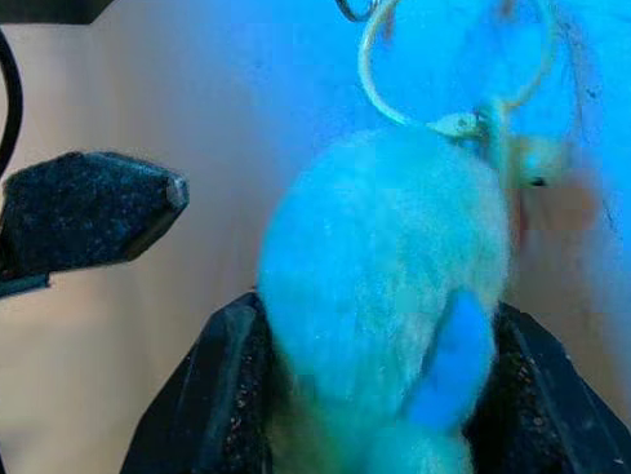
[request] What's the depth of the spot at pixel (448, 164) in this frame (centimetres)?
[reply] Around 8.9cm.
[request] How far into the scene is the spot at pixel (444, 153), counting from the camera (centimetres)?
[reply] Around 9.1cm.
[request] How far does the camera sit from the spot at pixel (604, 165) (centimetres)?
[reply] Around 11.0cm.
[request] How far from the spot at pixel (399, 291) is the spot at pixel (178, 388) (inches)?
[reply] Around 1.4in.
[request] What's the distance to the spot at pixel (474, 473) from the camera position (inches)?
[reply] Around 3.2in.
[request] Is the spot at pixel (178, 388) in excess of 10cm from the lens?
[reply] No.
